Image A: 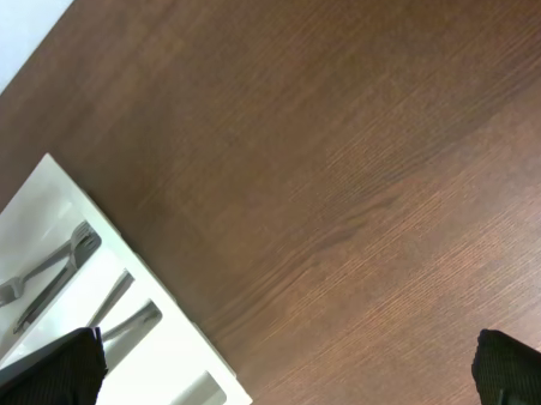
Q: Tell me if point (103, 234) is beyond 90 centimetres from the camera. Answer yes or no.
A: No
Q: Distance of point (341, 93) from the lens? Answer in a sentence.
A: It's roughly 38.1 centimetres from the lens.
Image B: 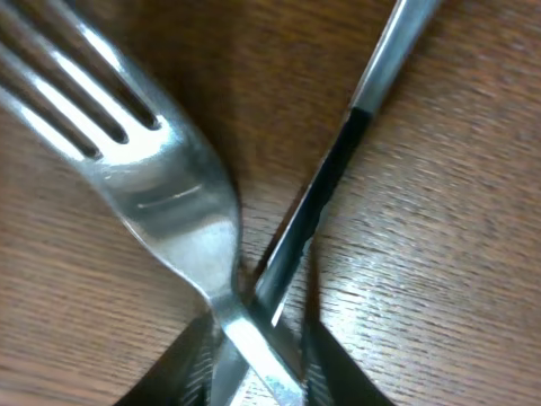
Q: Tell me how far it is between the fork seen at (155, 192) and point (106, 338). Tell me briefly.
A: Straight line: 5.2 centimetres.
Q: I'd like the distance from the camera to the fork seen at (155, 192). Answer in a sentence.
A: The fork seen at (155, 192) sits about 7.5 centimetres away.
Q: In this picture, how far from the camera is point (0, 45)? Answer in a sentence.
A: It's 6.5 centimetres away.
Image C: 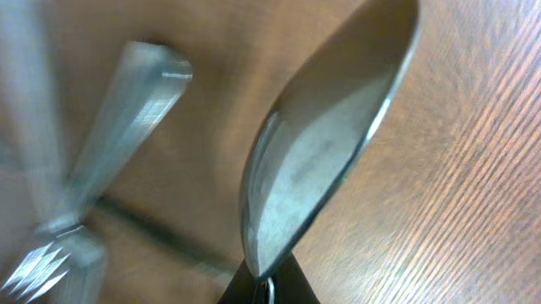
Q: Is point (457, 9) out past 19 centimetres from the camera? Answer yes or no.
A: No
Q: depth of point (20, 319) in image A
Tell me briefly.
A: Looks like 49.4 centimetres.
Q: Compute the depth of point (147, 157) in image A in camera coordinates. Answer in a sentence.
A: It's about 44.5 centimetres away.
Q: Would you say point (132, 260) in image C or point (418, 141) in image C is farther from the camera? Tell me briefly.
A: Point (132, 260) in image C.
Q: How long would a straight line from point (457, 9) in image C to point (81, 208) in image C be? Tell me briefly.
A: Estimated: 19.6 centimetres.
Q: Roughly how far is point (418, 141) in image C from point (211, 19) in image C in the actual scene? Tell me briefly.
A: Around 8.6 centimetres, point to point.
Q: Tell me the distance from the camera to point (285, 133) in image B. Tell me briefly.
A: About 7.2 centimetres.
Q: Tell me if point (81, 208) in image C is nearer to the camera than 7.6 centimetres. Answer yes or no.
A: No
